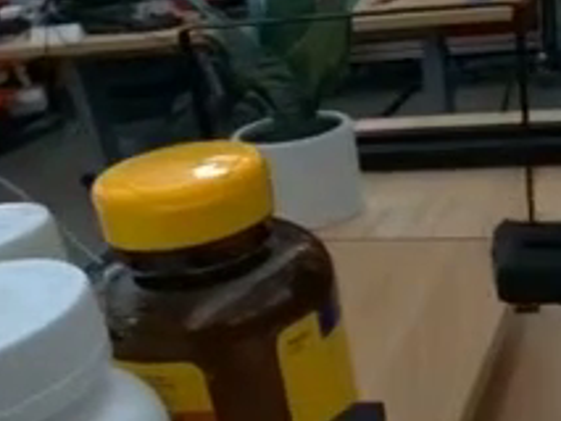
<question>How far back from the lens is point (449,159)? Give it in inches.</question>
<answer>31.1 inches</answer>
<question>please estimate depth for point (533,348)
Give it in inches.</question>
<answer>17.9 inches</answer>
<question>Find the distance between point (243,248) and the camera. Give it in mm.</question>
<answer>234 millimetres</answer>
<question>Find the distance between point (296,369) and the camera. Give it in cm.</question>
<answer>23.1 centimetres</answer>
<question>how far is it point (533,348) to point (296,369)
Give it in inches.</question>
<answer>10.4 inches</answer>
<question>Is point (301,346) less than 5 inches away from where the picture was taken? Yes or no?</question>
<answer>no</answer>
